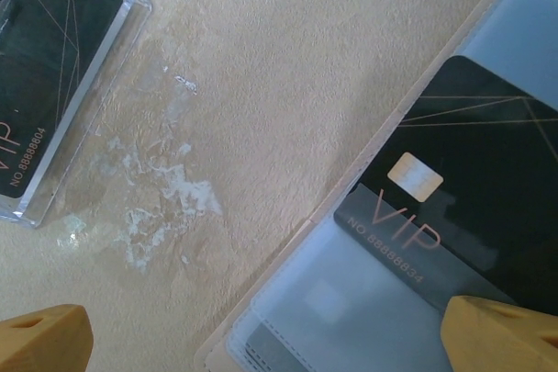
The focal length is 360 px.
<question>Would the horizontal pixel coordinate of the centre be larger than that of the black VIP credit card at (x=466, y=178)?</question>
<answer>no</answer>
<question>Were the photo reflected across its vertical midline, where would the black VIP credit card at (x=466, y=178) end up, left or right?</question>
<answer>left</answer>
